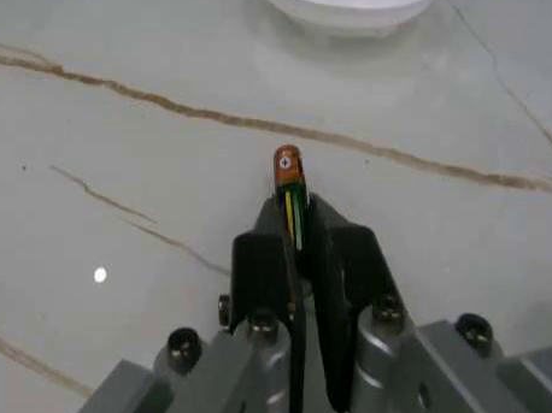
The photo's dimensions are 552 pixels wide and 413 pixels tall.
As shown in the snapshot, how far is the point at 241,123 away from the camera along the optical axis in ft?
0.534

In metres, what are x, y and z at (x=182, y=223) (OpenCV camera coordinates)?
(-0.032, 0.004, 0.134)

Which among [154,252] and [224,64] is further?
[224,64]

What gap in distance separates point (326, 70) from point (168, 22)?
8.8 cm

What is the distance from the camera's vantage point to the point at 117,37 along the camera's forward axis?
0.199 metres

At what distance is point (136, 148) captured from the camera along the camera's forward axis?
6.05 inches

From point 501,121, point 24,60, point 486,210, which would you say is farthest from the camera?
point 24,60

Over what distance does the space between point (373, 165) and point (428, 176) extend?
20 millimetres

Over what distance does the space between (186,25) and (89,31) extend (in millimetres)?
52

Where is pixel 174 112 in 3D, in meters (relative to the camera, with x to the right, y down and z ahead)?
(-0.044, -0.030, 0.166)

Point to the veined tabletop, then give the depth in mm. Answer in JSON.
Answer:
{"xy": [52, 167], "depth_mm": 148}

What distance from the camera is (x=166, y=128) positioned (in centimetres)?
16.1

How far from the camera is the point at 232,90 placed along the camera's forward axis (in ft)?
0.572

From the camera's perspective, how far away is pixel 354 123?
0.163 meters

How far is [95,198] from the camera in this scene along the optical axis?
0.140 m

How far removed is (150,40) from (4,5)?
99mm

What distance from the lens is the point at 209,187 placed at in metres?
0.143

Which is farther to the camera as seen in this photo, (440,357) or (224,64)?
(224,64)

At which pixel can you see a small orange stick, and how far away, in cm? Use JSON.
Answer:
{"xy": [288, 186], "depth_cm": 13.0}
